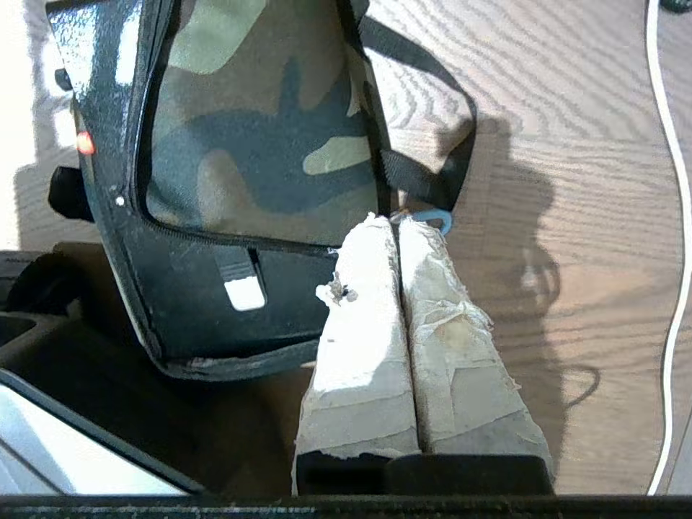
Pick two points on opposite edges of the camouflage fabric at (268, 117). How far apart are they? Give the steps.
Actual size ~ 14.1 cm
Edge pixels: (155, 109), (366, 125)
Size in the image = sqrt((366 - 155)**2 + (125 - 109)**2) = 212 px
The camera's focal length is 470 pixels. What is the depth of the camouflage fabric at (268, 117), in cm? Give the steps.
Depth = focal length * actual size / size in the image = 470 * 14.1 / 212 = 31.3 cm
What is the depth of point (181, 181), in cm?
27.8
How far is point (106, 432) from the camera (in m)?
0.29
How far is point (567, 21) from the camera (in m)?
0.43
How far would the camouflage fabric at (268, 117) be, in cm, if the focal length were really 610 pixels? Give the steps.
Depth = focal length * actual size / size in the image = 610 * 14.1 / 212 = 40.6 cm
